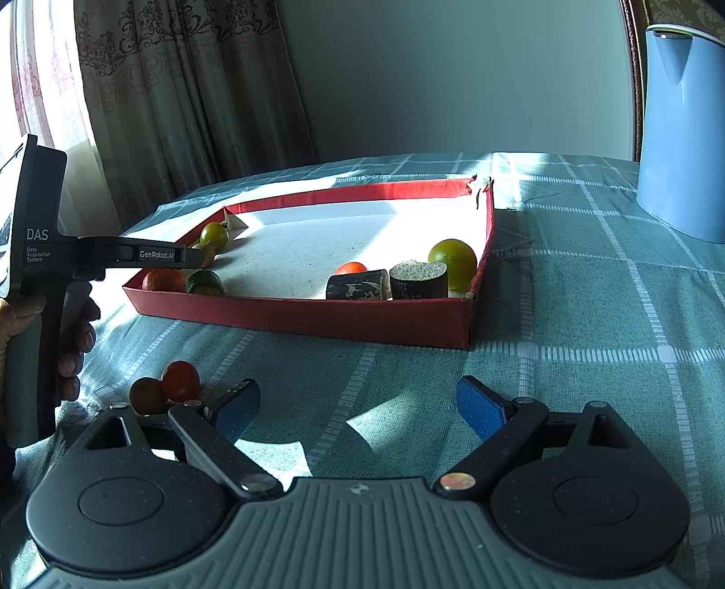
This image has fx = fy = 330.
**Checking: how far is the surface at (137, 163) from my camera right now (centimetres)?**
86.2 centimetres

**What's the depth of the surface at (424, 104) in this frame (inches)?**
39.1 inches

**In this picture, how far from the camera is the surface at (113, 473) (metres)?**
0.049 metres

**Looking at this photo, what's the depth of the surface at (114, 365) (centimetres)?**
23.3 centimetres

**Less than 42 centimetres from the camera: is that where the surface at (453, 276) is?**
yes

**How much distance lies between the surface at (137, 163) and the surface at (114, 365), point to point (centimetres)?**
94.9 centimetres

